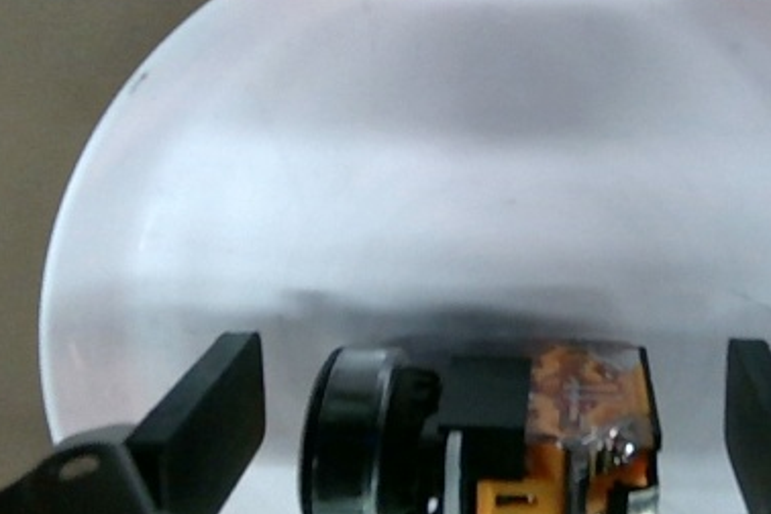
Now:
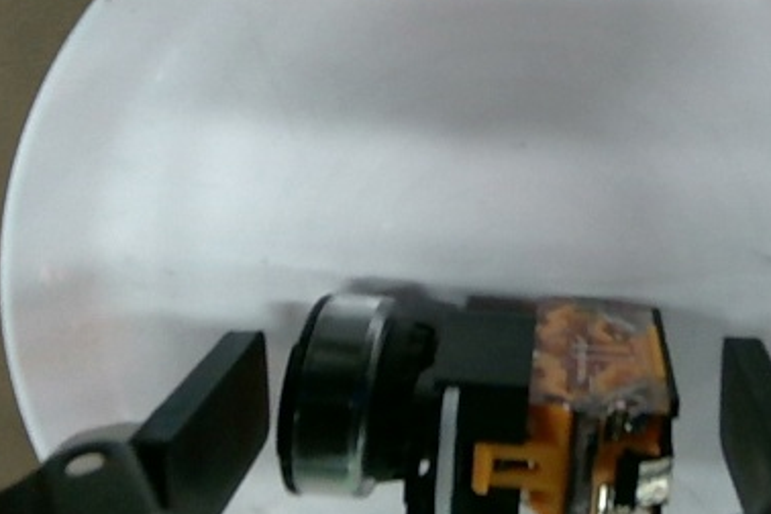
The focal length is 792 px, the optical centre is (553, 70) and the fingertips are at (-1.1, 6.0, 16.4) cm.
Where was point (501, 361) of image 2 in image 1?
[499, 403]
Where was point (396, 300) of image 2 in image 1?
[402, 350]
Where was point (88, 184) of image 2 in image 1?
[120, 234]
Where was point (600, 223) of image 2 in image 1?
[587, 265]
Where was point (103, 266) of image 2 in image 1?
[132, 301]
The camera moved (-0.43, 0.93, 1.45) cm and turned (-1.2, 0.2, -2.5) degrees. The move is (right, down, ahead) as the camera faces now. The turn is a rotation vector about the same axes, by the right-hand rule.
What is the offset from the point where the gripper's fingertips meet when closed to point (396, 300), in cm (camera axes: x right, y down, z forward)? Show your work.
Match in image 1: (402, 350)
Lens distortion: small
With the camera's turn undone = (402, 350) rotated by (1.2, -0.2, 2.5) degrees = (389, 325)
Disparity in y = 325 - 300 = 25 px
Pixels from centre = 325 - 70 = 255 px
Depth = (focal length · move down - pixels from centre · move ahead) / disparity = (792 · 0.93 - 255 · 1.45) / 25 = (736.56 - 369.75) / 25 = 366.81 / 25 = 14.7 cm
Right of the camera = (x - centre x) · depth / focal length = (396 - 553) · 14.7 / 792 = -2.9 cm
Down from the camera = (y - centre y) · depth / focal length = (300 - 70) · 14.7 / 792 = 4.3 cm
Offset = (right, down, depth) - fingertips = (-2.9, 4.3, 14.7) - (-1.1, 6.0, 16.4) = (-1.8, -1.7, -1.7) cm
Is that point where the fingertips would close? no
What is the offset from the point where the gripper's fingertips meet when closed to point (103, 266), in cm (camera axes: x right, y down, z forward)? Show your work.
Match in image 1: (132, 301)
Lens distortion: small
With the camera's turn undone = (132, 301) rotated by (1.2, -0.2, 2.5) degrees = (122, 265)
Disparity in x = 122 - 103 = 19 px
Pixels from centre = 122 - 553 = -431 px
Depth = (focal length · move right - pixels from centre · move ahead) / disparity = (792 · (-0.43) - (-431) · 1.45) / 19 = (-340.56 - (-624.95)) / 19 = 284.39 / 19 = 15.0 cm
Right of the camera = (x - centre x) · depth / focal length = (103 - 553) · 15.0 / 792 = -8.5 cm
Down from the camera = (y - centre y) · depth / focal length = (266 - 70) · 15.0 / 792 = 3.7 cm
Offset = (right, down, depth) - fingertips = (-8.5, 3.7, 15.0) - (-1.1, 6.0, 16.4) = (-7.4, -2.3, -1.4) cm
Is that point where the fingertips would close? no
